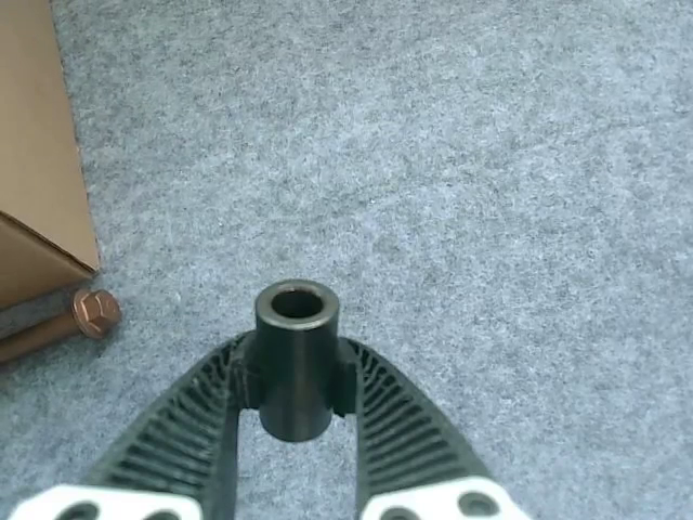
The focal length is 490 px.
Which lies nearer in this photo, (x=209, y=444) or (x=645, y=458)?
(x=209, y=444)

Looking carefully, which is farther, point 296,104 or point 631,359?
point 296,104

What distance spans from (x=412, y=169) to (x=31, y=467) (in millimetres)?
188

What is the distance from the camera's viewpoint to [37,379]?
19.3 centimetres

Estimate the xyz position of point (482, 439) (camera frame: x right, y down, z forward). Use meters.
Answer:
(0.044, 0.062, 0.169)

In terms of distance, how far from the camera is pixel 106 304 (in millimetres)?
191

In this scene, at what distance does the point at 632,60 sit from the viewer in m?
0.223

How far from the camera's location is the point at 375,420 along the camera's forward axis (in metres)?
0.096

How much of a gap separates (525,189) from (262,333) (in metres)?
0.140

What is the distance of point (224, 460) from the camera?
90 millimetres

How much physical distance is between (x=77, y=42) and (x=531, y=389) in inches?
10.88

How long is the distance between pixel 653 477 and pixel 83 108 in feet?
0.930

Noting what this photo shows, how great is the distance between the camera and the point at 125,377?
7.44 inches

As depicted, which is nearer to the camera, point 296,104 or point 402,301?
point 402,301

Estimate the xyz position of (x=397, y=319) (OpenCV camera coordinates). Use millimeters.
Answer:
(17, 23, 187)

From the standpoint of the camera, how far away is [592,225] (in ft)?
0.638

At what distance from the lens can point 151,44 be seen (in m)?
0.252

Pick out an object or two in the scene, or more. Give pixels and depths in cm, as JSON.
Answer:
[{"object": "sleeve", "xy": [296, 363], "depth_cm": 10.8}]
